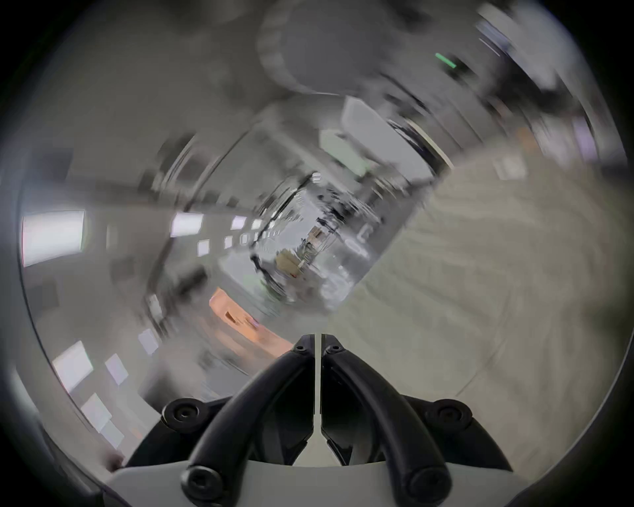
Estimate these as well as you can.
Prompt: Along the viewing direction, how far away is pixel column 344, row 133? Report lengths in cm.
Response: approximately 341.0 cm

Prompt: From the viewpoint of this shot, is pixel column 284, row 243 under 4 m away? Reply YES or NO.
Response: NO

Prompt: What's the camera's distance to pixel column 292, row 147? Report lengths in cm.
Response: approximately 556.0 cm

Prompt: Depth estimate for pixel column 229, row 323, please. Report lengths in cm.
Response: approximately 704.5 cm

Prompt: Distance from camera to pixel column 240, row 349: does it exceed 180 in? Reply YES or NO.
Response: YES

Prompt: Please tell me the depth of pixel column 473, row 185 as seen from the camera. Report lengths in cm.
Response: approximately 57.2 cm

